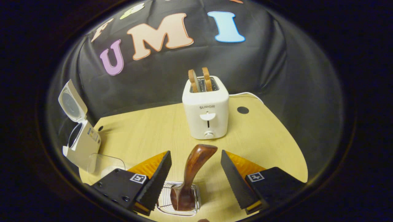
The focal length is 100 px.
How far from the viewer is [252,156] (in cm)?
22.7

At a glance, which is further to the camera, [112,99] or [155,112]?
[112,99]

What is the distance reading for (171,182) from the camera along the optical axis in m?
0.193

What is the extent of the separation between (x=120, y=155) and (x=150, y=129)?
197mm

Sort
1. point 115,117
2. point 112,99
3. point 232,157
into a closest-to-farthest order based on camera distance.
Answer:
point 232,157
point 115,117
point 112,99

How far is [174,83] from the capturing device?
0.550 meters

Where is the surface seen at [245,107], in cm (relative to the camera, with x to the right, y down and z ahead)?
(21.9, -2.6, 40.7)

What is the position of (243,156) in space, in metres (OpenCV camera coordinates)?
(0.135, 0.140, 0.235)

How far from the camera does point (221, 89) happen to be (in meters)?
0.241

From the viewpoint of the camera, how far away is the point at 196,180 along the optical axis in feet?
0.660

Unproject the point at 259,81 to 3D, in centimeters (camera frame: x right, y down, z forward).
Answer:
(38.0, -21.5, 48.1)

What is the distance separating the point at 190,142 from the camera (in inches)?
12.23

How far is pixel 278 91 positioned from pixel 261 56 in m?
0.294

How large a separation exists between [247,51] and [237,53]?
0.064 meters

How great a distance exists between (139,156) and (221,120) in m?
0.307

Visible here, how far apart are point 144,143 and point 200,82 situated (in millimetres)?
324

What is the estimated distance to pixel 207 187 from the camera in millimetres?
178

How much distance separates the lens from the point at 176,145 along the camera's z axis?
0.305 m

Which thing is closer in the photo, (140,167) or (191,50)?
(140,167)

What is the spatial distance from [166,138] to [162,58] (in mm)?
465

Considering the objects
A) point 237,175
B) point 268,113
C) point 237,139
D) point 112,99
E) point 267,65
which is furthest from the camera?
point 112,99

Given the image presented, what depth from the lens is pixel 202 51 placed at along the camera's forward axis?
42.2 cm
